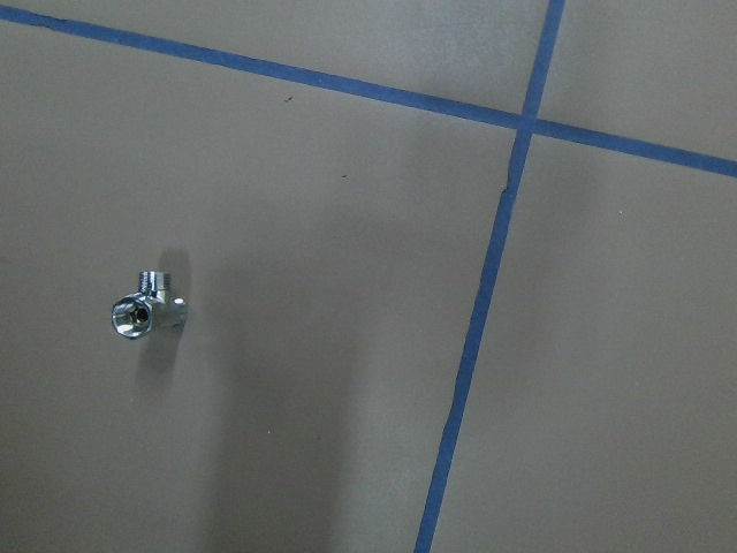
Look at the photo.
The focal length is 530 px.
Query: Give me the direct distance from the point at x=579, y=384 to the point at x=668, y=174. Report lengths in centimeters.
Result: 15cm
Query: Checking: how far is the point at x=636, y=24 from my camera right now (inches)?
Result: 14in
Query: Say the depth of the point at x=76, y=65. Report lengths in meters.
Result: 0.37m
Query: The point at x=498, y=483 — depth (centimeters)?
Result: 35cm
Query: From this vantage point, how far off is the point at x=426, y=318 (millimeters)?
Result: 352mm
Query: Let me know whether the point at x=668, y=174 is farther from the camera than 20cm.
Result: yes
